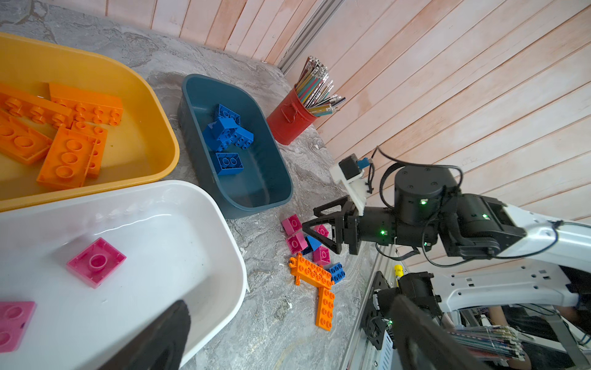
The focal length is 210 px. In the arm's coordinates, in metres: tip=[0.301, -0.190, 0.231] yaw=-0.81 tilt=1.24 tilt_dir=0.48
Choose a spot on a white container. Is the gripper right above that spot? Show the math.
White container: at (161, 221)
Going straight down, the gripper lands at: (160, 344)
Offset right in the picture ≈ -0.044 m
Offset up in the picture ≈ 0.123 m
Picture right, in the arm's axes = (cos(yaw), sin(yaw)) = (cos(-0.81), sin(-0.81)) = (0.689, -0.724)
Picture up, in the arm's axes = (-sin(yaw), cos(yaw)) = (0.724, 0.689)
Move = offset right × picture right + offset up × picture up = -0.044 × (0.689, -0.724) + 0.123 × (0.724, 0.689) = (0.059, 0.117) m
Goal = tip + move = (0.301, -0.190) + (0.059, 0.117) = (0.360, -0.073) m
Distance to move = √(0.059² + 0.117²) = 0.131 m
Lined up (within 0.02 m)? 0.131 ≥ 0.02, so no
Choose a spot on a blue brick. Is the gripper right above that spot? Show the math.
Blue brick: at (226, 161)
Going straight down, the gripper lands at: (160, 344)
Offset right in the picture ≈ 0.015 m
Offset up in the picture ≈ 0.254 m
Picture right, in the arm's axes = (cos(yaw), sin(yaw)) = (cos(-0.81), sin(-0.81)) = (0.689, -0.724)
Picture up, in the arm's axes = (-sin(yaw), cos(yaw)) = (0.724, 0.689)
Move = offset right × picture right + offset up × picture up = 0.015 × (0.689, -0.724) + 0.254 × (0.724, 0.689) = (0.194, 0.164) m
Goal = tip + move = (0.301, -0.190) + (0.194, 0.164) = (0.495, -0.026) m
Distance to move = √(0.194² + 0.164²) = 0.254 m
Lined up (within 0.02 m)? 0.254 ≥ 0.02, so no
